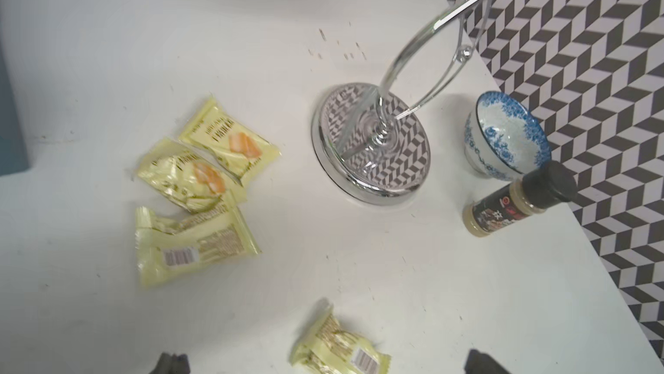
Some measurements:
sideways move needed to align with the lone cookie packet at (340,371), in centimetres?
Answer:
2.5 centimetres to the right, more or less.
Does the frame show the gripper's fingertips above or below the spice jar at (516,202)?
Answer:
The gripper's fingertips appear below the spice jar at (516,202) in the frame.
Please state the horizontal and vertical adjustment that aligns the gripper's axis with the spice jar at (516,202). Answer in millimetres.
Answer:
Go 215 millimetres to the right and 56 millimetres down.
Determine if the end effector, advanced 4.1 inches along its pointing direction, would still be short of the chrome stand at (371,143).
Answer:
Yes.
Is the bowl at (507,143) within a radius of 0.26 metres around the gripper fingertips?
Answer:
No.
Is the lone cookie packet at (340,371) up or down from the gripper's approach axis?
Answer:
You'd move down.
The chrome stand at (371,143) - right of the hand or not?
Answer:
Yes.
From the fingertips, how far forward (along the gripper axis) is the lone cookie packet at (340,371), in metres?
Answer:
About 0.082 metres.
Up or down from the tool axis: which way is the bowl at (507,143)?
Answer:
In the gripper's frame, pointing straight at the bowl at (507,143) requires the gripper to move down.
